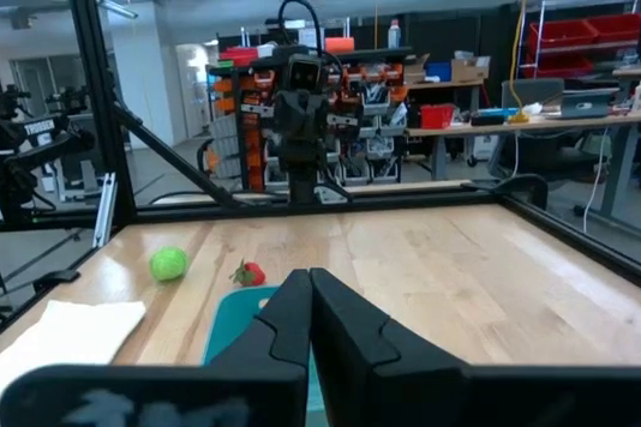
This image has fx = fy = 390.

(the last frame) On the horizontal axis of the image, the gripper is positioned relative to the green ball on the right.
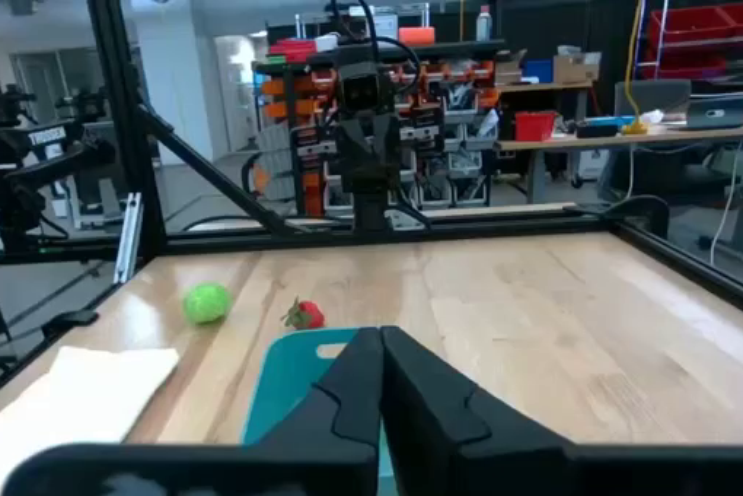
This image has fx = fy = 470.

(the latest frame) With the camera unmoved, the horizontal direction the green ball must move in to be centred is right.
